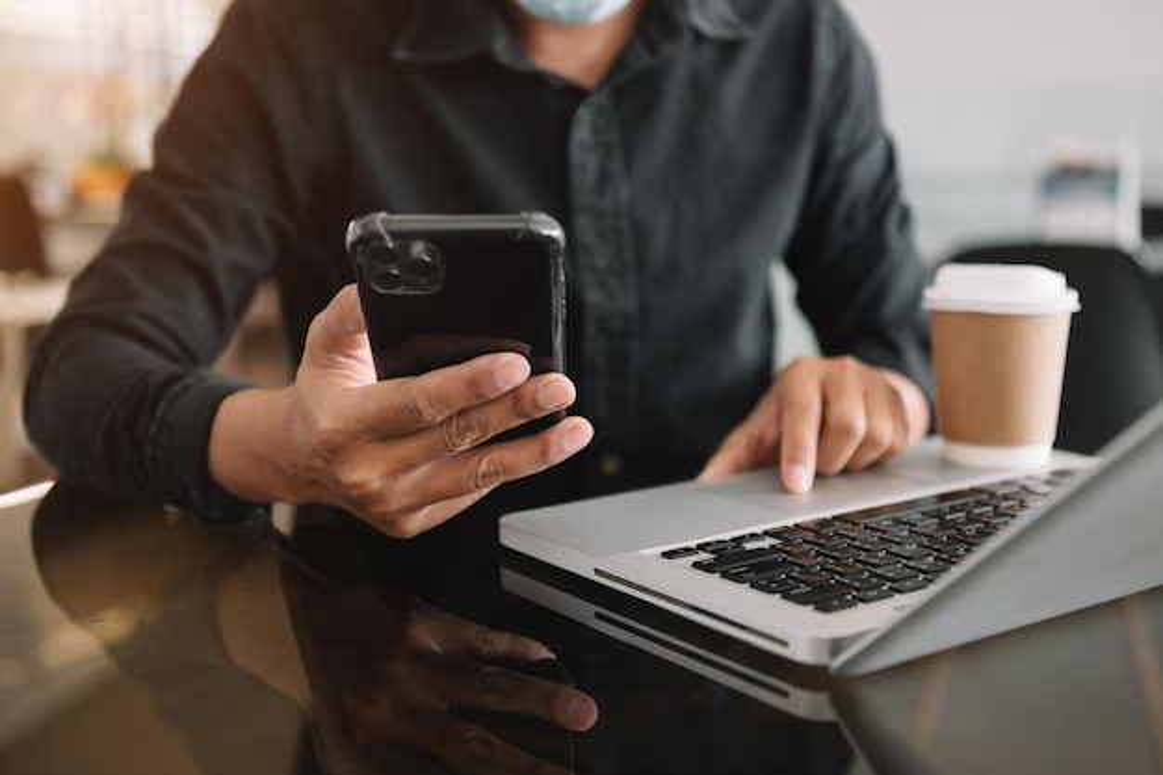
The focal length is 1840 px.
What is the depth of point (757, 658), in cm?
80.8
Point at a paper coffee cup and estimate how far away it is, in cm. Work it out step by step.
Position in the image: (998, 361)
Edge pixels: (996, 467), (1002, 264)
Size in pixels = √((1002 - 996)² + (467 - 264)²) = 203 px
True size ≈ 12.2 cm
Distance = focal length × true size / size in pixels = 1840 × 12.2 / 203 = 110.6 cm
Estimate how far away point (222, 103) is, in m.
1.360
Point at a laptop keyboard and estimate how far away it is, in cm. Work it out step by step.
Position in the image: (870, 545)
Edge pixels: (662, 556), (1071, 474)
Size in pixels = √((1071 - 662)² + (556 - 474)²) = 417 px
True size ≈ 20.2 cm
Distance = focal length × true size / size in pixels = 1840 × 20.2 / 417 = 89.1 cm
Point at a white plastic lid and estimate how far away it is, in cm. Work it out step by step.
Position in the image: (1000, 290)
Edge pixels: (926, 288), (1076, 292)
Size in pixels = √((1076 - 926)² + (292 - 288)²) = 150 px
True size ≈ 9.0 cm
Distance = focal length × true size / size in pixels = 1840 × 9.0 / 150 = 110.4 cm
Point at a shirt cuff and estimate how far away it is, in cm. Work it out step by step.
Position in the image: (194, 452)
Edge pixels: (181, 381), (209, 521)
Size in pixels = √((209 - 181)² + (521 - 381)²) = 143 px
True size ≈ 8.3 cm
Distance = focal length × true size / size in pixels = 1840 × 8.3 / 143 = 106.8 cm
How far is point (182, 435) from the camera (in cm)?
107.5
